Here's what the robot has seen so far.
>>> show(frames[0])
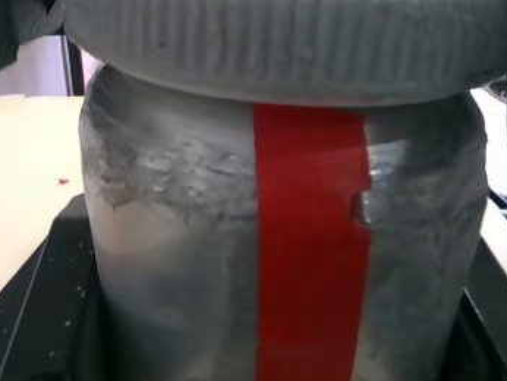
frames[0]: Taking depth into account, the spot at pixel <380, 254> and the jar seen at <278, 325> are 1.2 centimeters apart.
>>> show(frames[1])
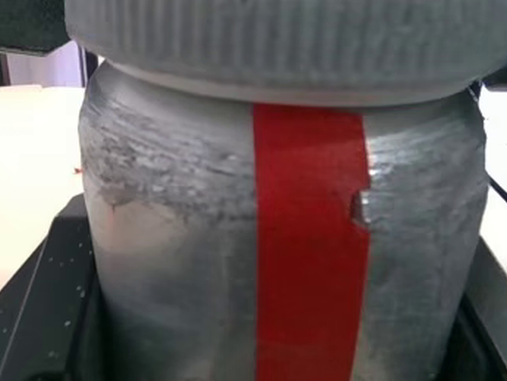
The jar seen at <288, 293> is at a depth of 5.7 centimeters.
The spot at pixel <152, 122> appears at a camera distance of 5.6 centimeters.
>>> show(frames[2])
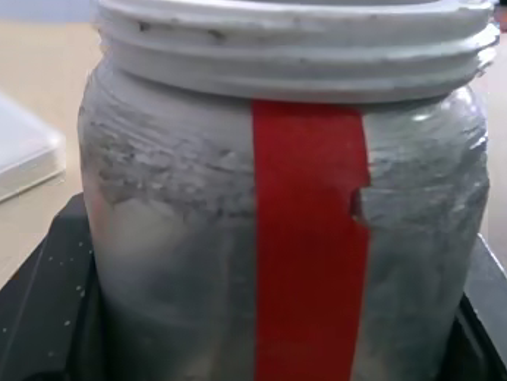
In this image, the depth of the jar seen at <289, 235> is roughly 5.5 centimeters.
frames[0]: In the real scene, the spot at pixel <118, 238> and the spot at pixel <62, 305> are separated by 1.0 centimeters, point to point.
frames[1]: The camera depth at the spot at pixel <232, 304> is 5.7 centimeters.
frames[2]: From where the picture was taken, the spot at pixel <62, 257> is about 6.8 centimeters away.
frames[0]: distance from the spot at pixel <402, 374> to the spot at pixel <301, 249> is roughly 2.0 centimeters
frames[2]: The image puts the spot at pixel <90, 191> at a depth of 6.2 centimeters.
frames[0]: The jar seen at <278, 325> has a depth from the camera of 5.7 centimeters.
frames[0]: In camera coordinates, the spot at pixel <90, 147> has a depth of 6.0 centimeters.
